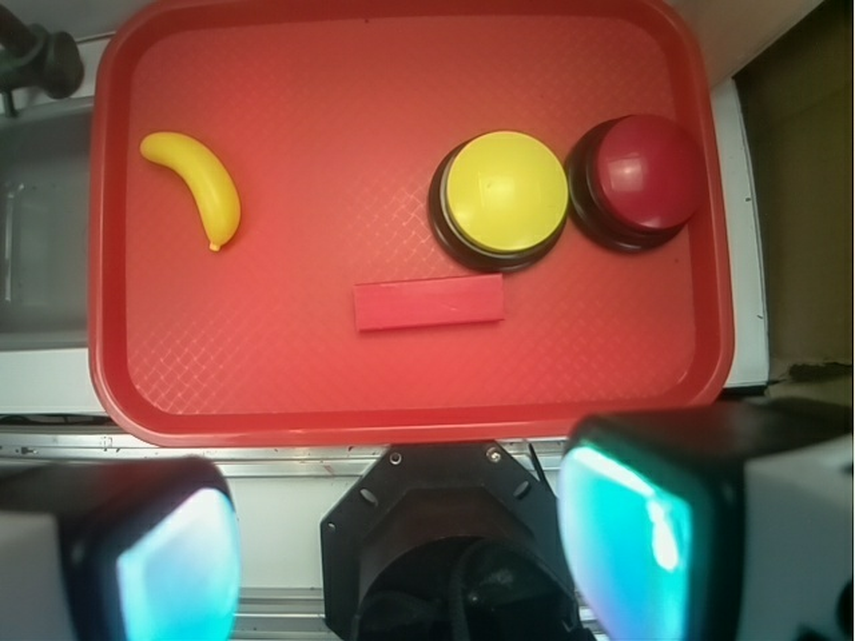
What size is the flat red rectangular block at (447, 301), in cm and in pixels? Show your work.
Real size ≈ 9.7 cm
Edge pixels: (355, 308), (504, 297)
Apparent size = √((504 - 355)² + (308 - 297)²) = 149 px
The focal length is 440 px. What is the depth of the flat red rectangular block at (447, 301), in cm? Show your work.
Depth = focal length · real size / apparent size = 440 · 9.7 / 149 = 28.6 cm
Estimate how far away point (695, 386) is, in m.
0.29
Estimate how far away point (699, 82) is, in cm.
28.6
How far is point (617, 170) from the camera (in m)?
0.27
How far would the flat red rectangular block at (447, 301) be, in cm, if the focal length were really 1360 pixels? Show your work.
Depth = focal length · real size / apparent size = 1360 · 9.7 / 149 = 88.5 cm
